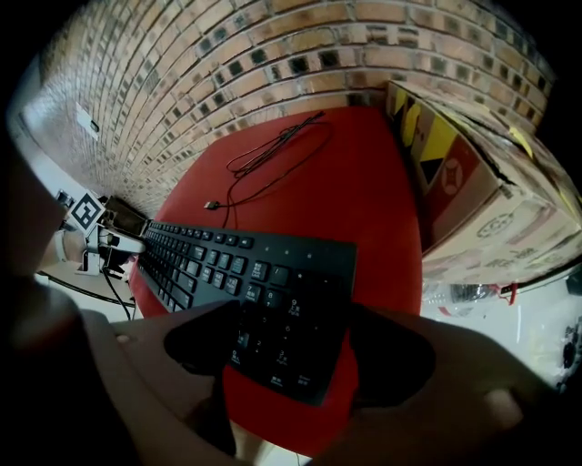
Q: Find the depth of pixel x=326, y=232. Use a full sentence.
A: In this image, the depth of pixel x=326, y=232 is roughly 13.6 centimeters.
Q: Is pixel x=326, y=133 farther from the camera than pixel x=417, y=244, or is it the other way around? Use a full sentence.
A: When pixel x=326, y=133 and pixel x=417, y=244 are compared by camera distance, the farther is pixel x=326, y=133.
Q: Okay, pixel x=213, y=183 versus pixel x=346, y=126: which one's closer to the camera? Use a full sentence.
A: Of the two, pixel x=213, y=183 and pixel x=346, y=126, the one nearest the camera is pixel x=346, y=126.
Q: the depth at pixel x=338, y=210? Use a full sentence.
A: The photo places pixel x=338, y=210 at a depth of 14.3 centimeters.
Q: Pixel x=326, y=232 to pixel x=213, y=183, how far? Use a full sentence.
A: Going straight from pixel x=326, y=232 to pixel x=213, y=183 covers 26.5 centimeters.
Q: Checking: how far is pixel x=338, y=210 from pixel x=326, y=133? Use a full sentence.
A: From pixel x=338, y=210 to pixel x=326, y=133 it is 19.1 centimeters.
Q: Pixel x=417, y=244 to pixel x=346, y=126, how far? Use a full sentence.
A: A straight line from pixel x=417, y=244 to pixel x=346, y=126 would be 25.9 centimeters long.
